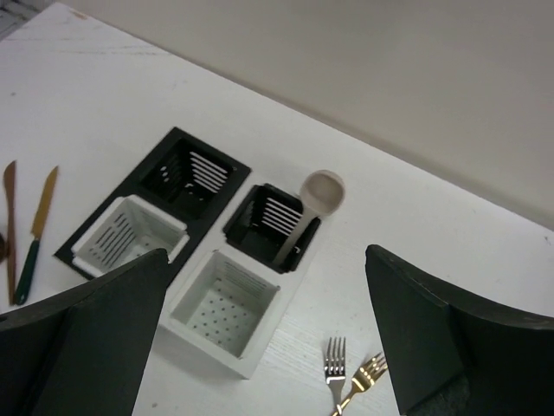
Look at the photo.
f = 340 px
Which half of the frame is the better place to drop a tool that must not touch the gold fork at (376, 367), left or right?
left
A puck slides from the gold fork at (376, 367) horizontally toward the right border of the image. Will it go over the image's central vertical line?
no
